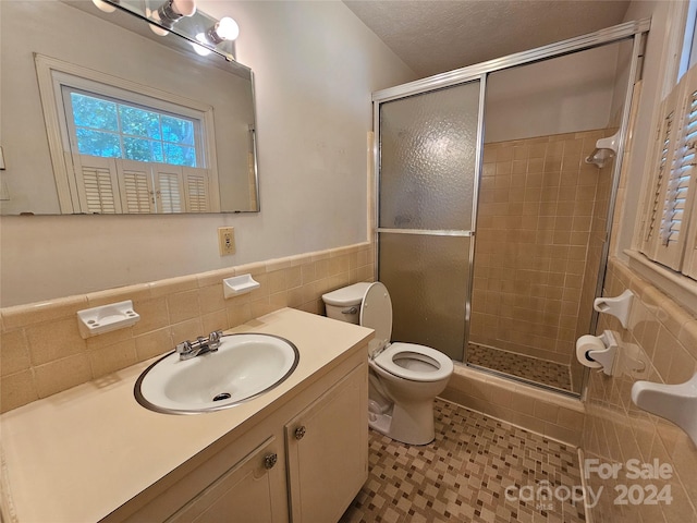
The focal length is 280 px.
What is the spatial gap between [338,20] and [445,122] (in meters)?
0.85

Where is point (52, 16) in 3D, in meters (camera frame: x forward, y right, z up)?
(0.75, -0.78, 0.64)

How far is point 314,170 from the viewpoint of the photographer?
157 cm

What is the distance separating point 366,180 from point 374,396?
4.72 ft

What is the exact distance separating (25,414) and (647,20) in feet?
8.33

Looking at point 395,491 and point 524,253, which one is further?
point 524,253

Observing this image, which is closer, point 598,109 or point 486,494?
point 486,494

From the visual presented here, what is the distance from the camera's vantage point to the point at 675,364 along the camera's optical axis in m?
0.57

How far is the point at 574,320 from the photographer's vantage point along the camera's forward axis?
2.23m

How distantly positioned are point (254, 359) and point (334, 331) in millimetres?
319

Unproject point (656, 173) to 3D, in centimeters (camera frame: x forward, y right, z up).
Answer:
(87, 94, 27)

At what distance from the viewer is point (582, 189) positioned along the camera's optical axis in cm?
209

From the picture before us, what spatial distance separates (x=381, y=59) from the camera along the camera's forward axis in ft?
6.61

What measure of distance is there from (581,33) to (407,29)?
1.17 m

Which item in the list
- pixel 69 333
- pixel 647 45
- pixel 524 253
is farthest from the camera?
pixel 524 253

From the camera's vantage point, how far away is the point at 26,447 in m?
0.61

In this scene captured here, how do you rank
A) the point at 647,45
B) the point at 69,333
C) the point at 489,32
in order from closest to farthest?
1. the point at 69,333
2. the point at 647,45
3. the point at 489,32

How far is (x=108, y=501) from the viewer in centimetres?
48

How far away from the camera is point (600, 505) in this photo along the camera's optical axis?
1.05 meters

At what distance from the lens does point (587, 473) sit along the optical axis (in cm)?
130

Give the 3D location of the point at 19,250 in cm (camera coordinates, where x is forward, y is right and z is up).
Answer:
(73, -84, 3)

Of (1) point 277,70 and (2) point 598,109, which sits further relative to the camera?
(2) point 598,109

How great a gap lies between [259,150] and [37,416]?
1108mm
